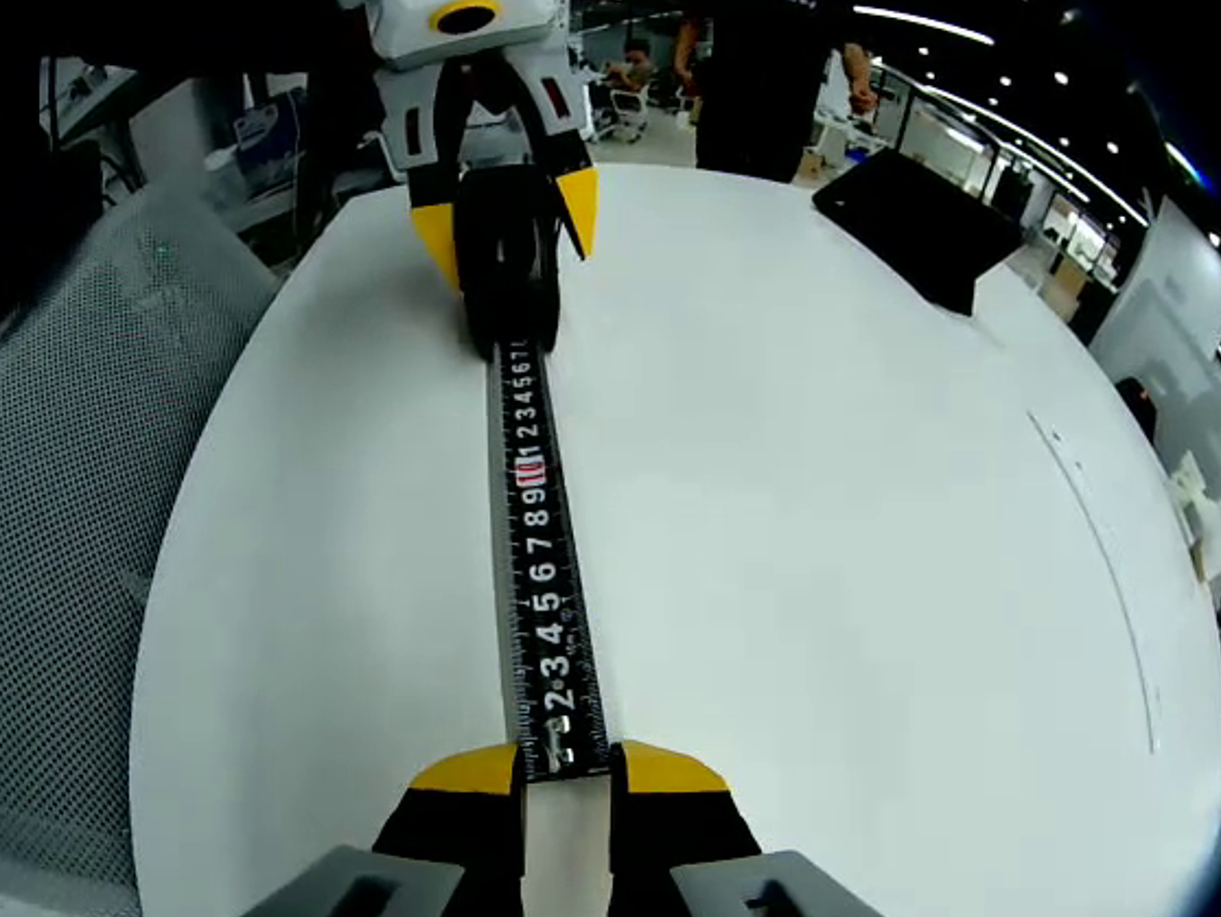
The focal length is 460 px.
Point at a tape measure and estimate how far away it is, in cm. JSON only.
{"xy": [561, 736], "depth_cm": 11.6}
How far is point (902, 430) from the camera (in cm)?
19.5
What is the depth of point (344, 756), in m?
0.121
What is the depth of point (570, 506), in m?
0.170
